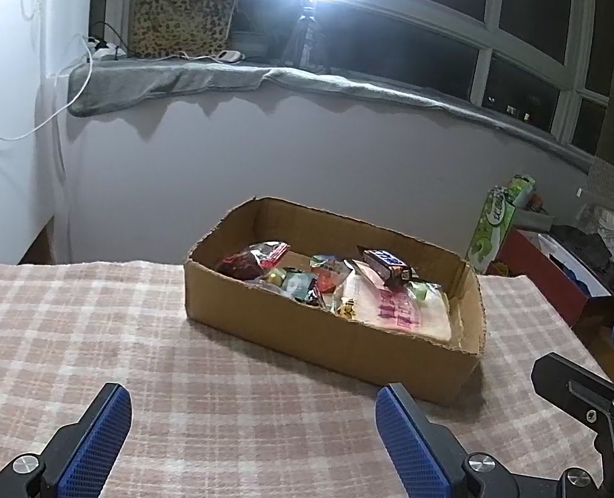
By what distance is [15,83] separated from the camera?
461 millimetres

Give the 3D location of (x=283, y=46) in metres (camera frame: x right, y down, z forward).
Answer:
(-0.062, -0.761, 1.251)

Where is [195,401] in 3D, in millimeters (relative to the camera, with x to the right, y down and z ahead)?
(-81, 113, 251)

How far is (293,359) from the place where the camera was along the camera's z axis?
0.31 m

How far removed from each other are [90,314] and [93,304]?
0.049 ft

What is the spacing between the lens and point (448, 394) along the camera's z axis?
0.28 metres

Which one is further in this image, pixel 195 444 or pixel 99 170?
pixel 99 170

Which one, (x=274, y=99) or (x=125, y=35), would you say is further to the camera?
(x=125, y=35)

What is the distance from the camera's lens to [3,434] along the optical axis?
173mm

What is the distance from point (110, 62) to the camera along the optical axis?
69.8cm

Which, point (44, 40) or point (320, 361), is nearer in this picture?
point (320, 361)

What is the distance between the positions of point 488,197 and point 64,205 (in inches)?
43.01

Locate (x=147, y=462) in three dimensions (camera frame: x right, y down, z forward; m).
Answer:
(-0.100, 0.138, 0.197)

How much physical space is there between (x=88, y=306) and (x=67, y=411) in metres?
0.12

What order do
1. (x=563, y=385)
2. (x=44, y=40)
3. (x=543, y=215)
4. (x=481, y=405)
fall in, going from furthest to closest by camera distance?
(x=543, y=215) > (x=44, y=40) > (x=481, y=405) > (x=563, y=385)

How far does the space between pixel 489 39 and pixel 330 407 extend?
6.257 feet

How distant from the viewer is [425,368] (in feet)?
0.89

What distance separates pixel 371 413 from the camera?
0.27 m

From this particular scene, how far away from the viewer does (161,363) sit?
0.28 meters

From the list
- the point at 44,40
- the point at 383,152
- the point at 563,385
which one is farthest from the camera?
the point at 383,152

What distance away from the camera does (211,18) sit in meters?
1.15

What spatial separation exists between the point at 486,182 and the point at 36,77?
111.1cm

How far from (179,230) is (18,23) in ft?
1.91
